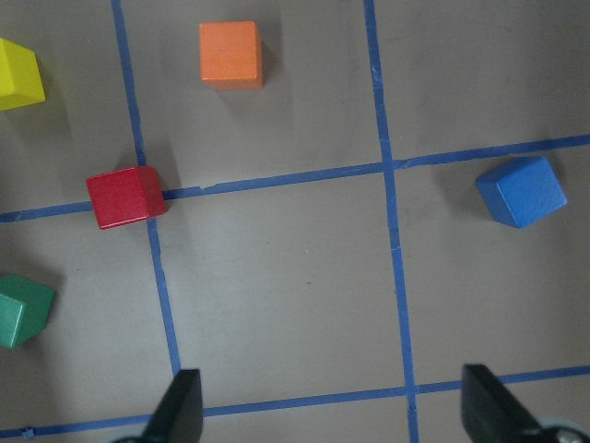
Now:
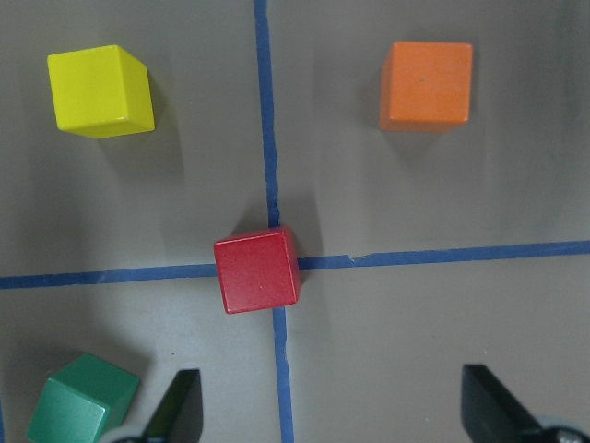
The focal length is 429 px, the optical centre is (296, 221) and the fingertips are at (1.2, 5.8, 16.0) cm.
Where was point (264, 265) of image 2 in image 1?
[124, 192]
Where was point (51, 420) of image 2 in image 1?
out of view
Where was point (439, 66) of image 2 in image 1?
[232, 39]
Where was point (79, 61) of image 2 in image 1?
out of view
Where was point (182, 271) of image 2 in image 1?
[77, 207]
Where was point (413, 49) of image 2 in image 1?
[213, 28]
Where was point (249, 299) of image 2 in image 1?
[115, 217]
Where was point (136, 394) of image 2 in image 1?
[54, 302]
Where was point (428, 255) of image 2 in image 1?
[258, 182]
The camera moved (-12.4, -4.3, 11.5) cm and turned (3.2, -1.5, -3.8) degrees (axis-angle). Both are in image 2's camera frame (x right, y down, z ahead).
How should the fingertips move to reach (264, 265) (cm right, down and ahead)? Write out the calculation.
In image 1: (124, 192)
Lens distortion: small
Without the rotation = (124, 192) rotated by (-3.2, 1.5, 3.8) degrees = (139, 205)
Shift in x = 139 − 264 = -125 px
Pixels from centre = 139 − 296 = -157 px
Depth = (focal length × move right − pixels from centre × move ahead) / shift = (429 × (-12.4) − (-157) × 11.5) / (-125) = (-5319.6 − (-1805.5)) / (-125) = -3514.1 / (-125) = 28.1 cm
Right of the camera = (x − centre x) × depth / focal length = (264 − 296) × 28.1 / 429 = -2.1 cm
Down from the camera = (y − centre y) × depth / focal length = (265 − 221) × 28.1 / 429 = 2.9 cm
Offset = (right, down, depth) − fingertips = (-2.1, 2.9, 28.1) − (1.2, 5.8, 16.0) = (-3.3, -2.9, 12.1) cm
Between the fingers? no
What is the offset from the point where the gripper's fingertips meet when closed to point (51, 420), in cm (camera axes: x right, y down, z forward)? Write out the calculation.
In image 1: out of view, so can't triangulate
Depth by eye ≈ 29.2 cm
Right of the camera = (x − centre x) × depth / focal length = (51 − 296) × 29.2 / 429 = -16.7 cm
Down from the camera = (y − centre y) × depth / focal length = (420 − 221) × 29.2 / 429 = 13.5 cm
Offset = (right, down, depth) − fingertips = (-16.7, 13.5, 29.2) − (1.2, 5.8, 16.0) = (-17.9, 7.7, 13.2) cm
Between the fingers? no
